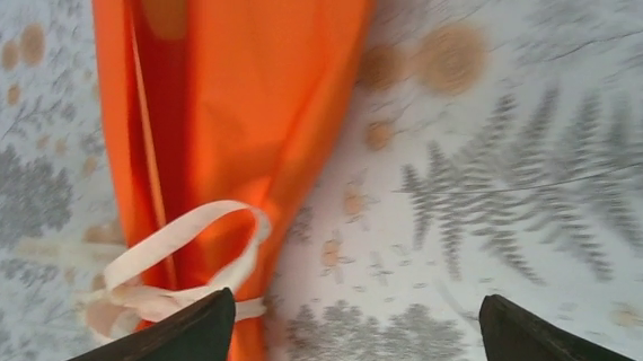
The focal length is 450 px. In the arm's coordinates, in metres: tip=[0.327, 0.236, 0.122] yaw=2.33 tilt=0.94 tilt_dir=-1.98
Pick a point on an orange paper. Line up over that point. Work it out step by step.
Orange paper: at (244, 76)
Spot straight below the gripper: (452, 276)
Error right in the picture ≈ -0.097 m
Error up in the picture ≈ 0.107 m
Picture right, in the arm's axes = (cos(yaw), sin(yaw)) = (cos(2.33), sin(2.33)) = (-0.688, 0.725)
Picture up, in the arm's axes = (-sin(yaw), cos(yaw)) = (-0.725, -0.688)
Move = error right × picture right + error up × picture up = -0.097 × (-0.688, 0.725) + 0.107 × (-0.725, -0.688) = (-0.011, -0.144) m
New position = tip + move = (0.327, 0.236) + (-0.011, -0.144) = (0.316, 0.092) m
Length of the move = √((-0.011)² + (-0.144)²) = 0.144 m
Lined up to begin with (within 0.02 m)? 0.144 ≥ 0.02, so no
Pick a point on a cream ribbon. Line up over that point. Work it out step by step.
Cream ribbon: at (112, 310)
Spot straight below the gripper: (452, 276)
Error right in the picture ≈ -0.163 m
Error up in the picture ≈ -0.019 m
Picture right, in the arm's axes = (cos(yaw), sin(yaw)) = (cos(2.33), sin(2.33)) = (-0.688, 0.725)
Picture up, in the arm's axes = (-sin(yaw), cos(yaw)) = (-0.725, -0.688)
Move = error right × picture right + error up × picture up = -0.163 × (-0.688, 0.725) + (-0.019) × (-0.725, -0.688) = (0.126, -0.105) m
New position = tip + move = (0.327, 0.236) + (0.126, -0.105) = (0.453, 0.131) m
Length of the move = √(0.126² + (-0.105)²) = 0.164 m
Lined up to begin with (within 0.02 m)? 0.164 ≥ 0.02, so no
